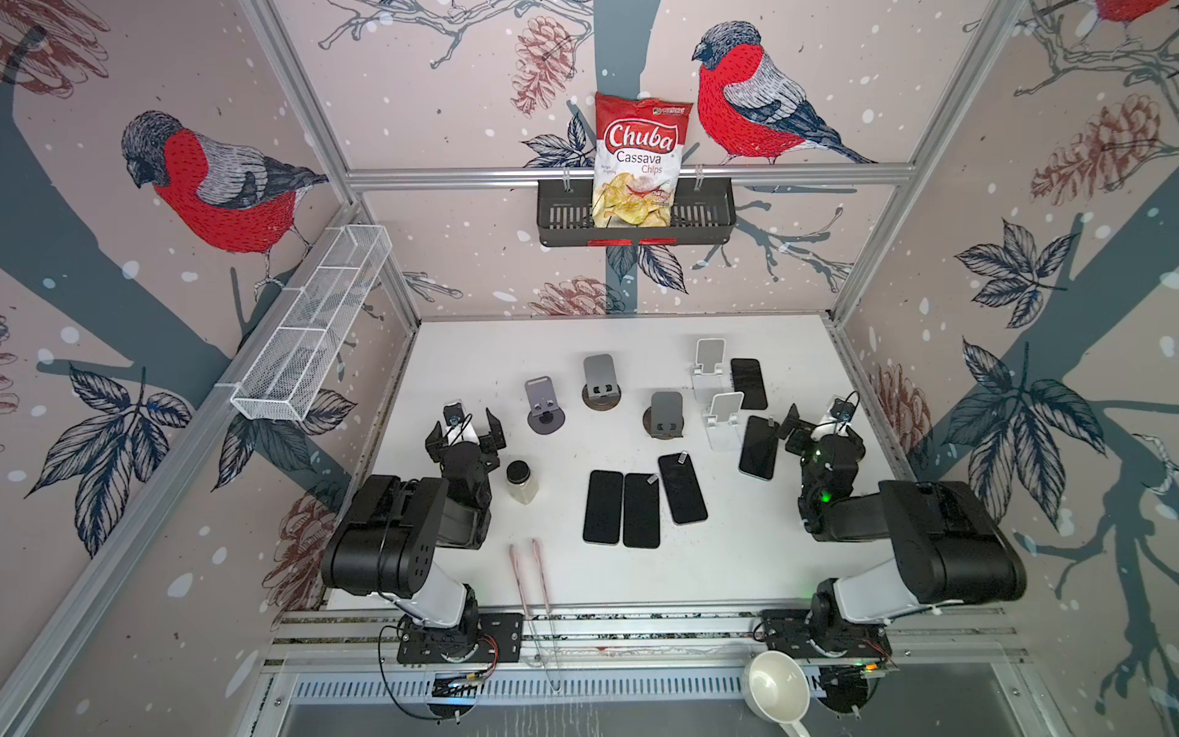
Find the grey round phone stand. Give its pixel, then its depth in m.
(546, 417), 1.024 m
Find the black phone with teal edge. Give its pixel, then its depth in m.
(754, 462), 0.950 m
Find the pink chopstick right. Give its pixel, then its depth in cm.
(552, 639), 77.1 cm
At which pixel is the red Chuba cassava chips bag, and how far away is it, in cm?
(634, 182), 87.4 cm
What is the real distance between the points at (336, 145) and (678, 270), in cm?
81.5
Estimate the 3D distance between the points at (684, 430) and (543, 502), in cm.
34.5
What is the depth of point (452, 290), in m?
1.216
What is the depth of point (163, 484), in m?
0.542
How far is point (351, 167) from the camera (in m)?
0.940
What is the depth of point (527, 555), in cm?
84.2
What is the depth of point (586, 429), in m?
1.014
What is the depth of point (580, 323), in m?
1.266
